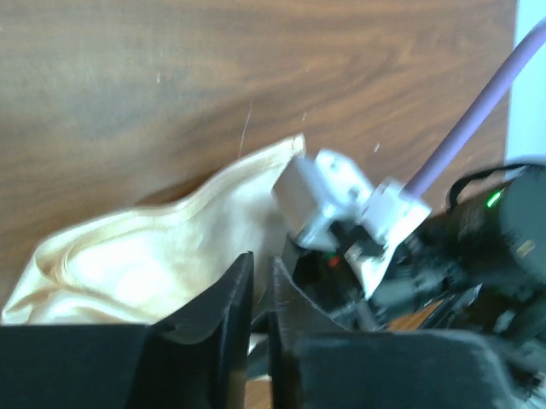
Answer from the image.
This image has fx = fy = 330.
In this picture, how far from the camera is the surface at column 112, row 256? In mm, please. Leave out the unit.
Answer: 194
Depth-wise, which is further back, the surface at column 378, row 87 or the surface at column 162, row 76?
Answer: surface at column 378, row 87
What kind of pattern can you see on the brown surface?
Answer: The brown surface has a streaky wood-grain pattern.
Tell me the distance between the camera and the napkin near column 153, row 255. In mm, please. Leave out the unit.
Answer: 210
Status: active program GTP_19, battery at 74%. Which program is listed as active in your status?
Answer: GTP_19
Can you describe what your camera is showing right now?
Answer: Your dark gripper fingers are at the bottom of the view, with a crumpled cream cloth on a brown surface just beyond them. On the right there is blurry black and silver robotic hardware, along with a purple rod.
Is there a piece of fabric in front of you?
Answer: Yes, a piece of fabric is lying in front of your gripper.
